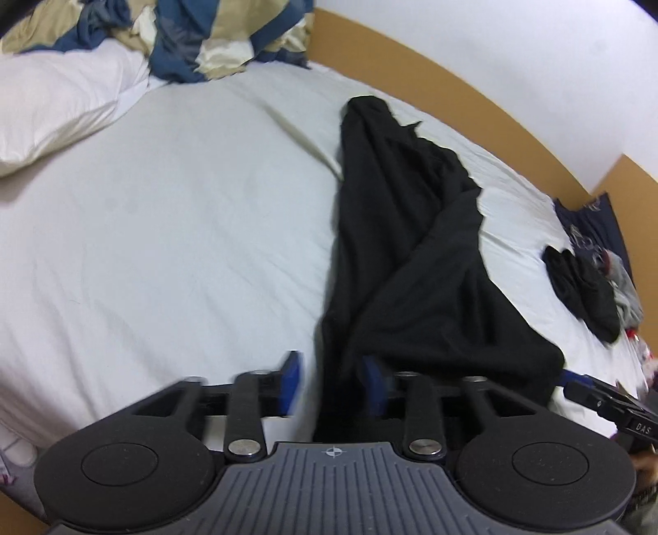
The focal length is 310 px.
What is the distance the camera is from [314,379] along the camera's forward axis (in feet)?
0.633

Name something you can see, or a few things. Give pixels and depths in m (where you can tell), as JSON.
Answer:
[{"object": "tan headboard", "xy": [473, 107], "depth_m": 0.989}, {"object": "black trousers", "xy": [403, 255], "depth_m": 0.302}, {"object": "white pillow", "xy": [53, 107]}, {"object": "white bed sheet", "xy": [156, 230], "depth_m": 0.213}]

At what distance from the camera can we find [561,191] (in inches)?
46.65

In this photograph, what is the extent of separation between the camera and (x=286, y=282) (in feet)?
0.781

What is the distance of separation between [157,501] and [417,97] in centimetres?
127.5

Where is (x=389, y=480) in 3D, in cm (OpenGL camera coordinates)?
(1.1, -3.9, -5.0)

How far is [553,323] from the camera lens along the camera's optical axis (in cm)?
42.2

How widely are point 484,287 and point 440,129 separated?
89.5 centimetres

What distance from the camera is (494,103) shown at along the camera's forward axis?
37.74 inches

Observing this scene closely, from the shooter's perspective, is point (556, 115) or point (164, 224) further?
point (556, 115)

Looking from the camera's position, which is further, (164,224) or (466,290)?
(466,290)

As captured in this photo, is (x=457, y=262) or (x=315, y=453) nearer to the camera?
(x=315, y=453)

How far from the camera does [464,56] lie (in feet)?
2.767

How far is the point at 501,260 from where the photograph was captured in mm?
467

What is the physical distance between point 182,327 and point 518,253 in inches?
23.35

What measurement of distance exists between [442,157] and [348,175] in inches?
12.60

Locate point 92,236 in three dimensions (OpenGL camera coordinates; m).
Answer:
(-0.186, 0.036, -0.179)

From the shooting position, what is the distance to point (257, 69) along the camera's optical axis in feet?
2.106
